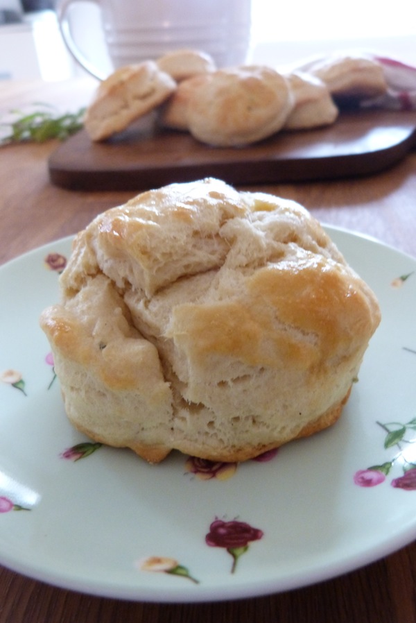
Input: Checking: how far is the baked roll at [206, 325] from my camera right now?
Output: The distance between the lens and the baked roll at [206, 325] is 16.6cm.
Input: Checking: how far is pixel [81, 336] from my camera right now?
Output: The distance between the lens and pixel [81, 336] is 17.5cm.
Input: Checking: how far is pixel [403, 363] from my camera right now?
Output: The distance between the lens and pixel [403, 363] is 19.4cm.
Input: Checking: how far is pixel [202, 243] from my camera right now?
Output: The distance between the lens and pixel [202, 243] is 18.1cm.
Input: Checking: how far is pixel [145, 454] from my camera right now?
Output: The distance between the lens and pixel [145, 454] is 17.2cm.
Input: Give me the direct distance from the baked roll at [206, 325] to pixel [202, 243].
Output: Taking depth into account, the baked roll at [206, 325] and pixel [202, 243] are 2.3cm apart.
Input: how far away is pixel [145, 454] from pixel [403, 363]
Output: The segment joining pixel [403, 363] and pixel [145, 454] has a length of 6.6cm.
